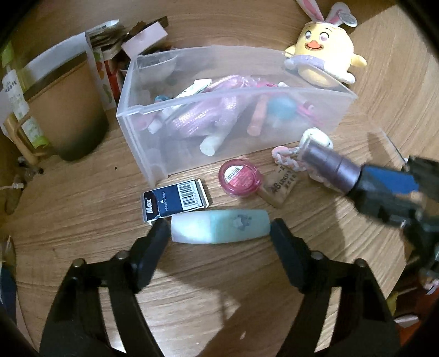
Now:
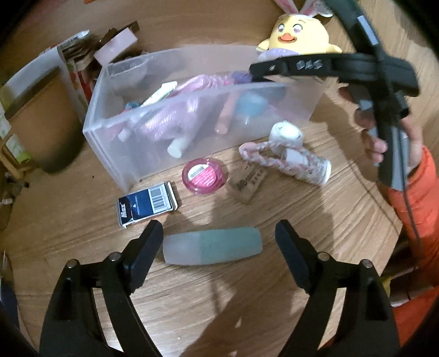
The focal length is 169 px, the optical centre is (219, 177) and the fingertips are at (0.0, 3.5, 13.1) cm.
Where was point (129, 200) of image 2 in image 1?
[156, 195]
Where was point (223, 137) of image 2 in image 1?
[256, 139]
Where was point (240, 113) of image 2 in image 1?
[272, 115]
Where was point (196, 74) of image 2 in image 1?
[227, 73]
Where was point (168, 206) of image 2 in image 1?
[199, 204]
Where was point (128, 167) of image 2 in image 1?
[156, 160]
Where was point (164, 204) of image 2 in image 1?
[194, 201]
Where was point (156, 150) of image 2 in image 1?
[188, 146]
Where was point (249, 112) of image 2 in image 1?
[281, 115]
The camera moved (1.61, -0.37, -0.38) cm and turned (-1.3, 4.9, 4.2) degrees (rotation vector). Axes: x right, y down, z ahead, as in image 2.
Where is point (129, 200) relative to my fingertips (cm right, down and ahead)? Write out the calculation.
Same point in image 1: (156, 195)
Lens distortion: too large to triangulate
Estimated depth ~ 12.9 cm
Right of the camera ~ -7.7 cm
Down from the camera ~ 2.0 cm
Offset = (right, down, depth) - fingertips = (-7.7, 2.0, 12.9) - (0.0, 3.5, 13.1) = (-7.7, -1.5, -0.2) cm
Between the fingers? no
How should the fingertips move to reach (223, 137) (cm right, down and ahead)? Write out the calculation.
Same point in image 1: (256, 139)
Lens distortion: too large to triangulate
Estimated depth ~ 15.9 cm
Right of the camera = (x - centre x) * depth / focal length = (223 - 219) * 15.9 / 169 = 0.4 cm
Down from the camera = (y - centre y) * depth / focal length = (137 - 177) * 15.9 / 169 = -3.8 cm
Offset = (right, down, depth) - fingertips = (0.4, -3.8, 15.9) - (0.0, 3.5, 13.1) = (0.4, -7.3, 2.8) cm
Between the fingers? no
